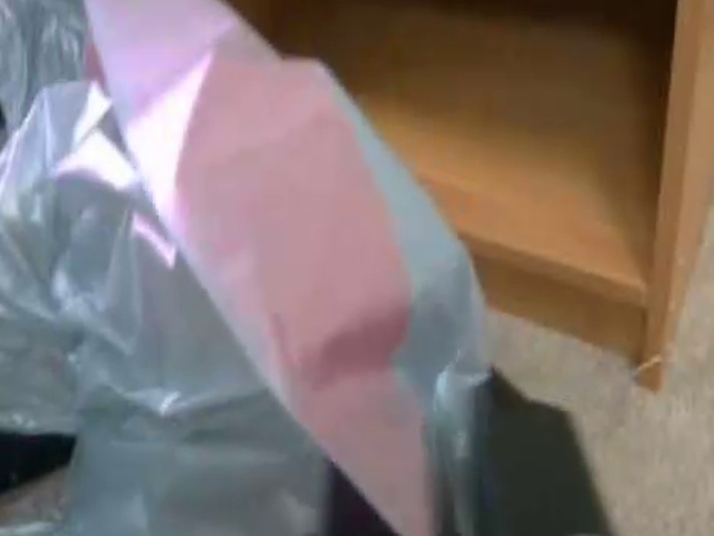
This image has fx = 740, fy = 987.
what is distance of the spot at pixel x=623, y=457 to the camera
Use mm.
485
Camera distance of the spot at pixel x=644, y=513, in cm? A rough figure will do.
46
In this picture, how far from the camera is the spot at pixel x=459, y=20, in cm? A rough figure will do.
67
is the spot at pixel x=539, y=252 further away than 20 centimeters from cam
yes
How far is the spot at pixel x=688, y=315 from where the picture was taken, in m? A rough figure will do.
0.53
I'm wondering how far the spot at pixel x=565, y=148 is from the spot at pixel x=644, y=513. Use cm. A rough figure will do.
21
